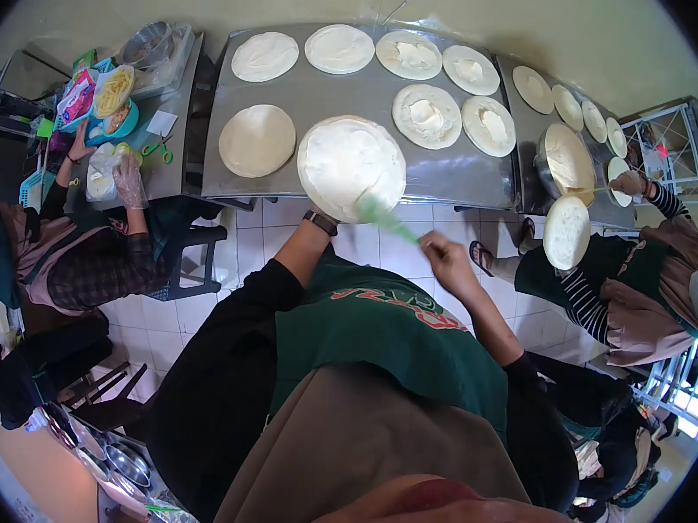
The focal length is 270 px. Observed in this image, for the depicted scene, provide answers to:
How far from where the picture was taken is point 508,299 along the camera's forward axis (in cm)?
143.7

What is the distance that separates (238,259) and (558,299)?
1.434 metres

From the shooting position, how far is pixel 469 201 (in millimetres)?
683

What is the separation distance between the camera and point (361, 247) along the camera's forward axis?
1362mm

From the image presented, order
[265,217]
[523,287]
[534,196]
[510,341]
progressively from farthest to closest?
[265,217] → [523,287] → [534,196] → [510,341]

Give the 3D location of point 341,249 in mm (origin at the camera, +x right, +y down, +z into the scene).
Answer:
(-36, -60, 1323)

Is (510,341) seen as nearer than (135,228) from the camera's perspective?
Yes

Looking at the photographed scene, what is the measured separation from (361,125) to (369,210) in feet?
0.530

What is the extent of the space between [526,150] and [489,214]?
75.5cm

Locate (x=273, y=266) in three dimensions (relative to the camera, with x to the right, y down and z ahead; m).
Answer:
(-0.121, 0.009, 0.417)

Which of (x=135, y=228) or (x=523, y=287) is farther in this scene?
(x=523, y=287)

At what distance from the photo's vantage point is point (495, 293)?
146.1cm

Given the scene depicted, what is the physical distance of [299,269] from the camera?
0.416 meters

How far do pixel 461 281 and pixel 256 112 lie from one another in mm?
628

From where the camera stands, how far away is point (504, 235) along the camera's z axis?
1.368m

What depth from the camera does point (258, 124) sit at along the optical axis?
593 millimetres

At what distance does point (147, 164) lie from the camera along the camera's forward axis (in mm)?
563

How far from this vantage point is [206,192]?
0.618 metres

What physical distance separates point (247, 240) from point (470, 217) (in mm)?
1227

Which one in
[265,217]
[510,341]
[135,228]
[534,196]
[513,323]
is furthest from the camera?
[513,323]

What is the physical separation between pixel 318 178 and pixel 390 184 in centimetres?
13.3

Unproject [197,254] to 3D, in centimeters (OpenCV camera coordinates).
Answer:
(-83.3, -3.8, 130.6)
